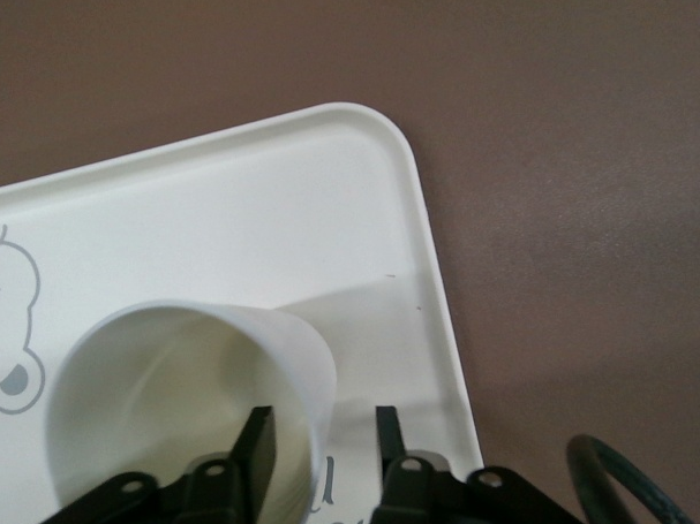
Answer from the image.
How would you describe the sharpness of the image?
Slightly soft and grainy
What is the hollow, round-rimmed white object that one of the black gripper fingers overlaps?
It is a white cup.
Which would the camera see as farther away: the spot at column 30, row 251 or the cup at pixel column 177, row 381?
That would be the spot at column 30, row 251.
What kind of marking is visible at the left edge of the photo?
A grey cartoon-like outline
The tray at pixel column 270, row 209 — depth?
20 cm.
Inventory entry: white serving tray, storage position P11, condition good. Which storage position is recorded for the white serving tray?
P11
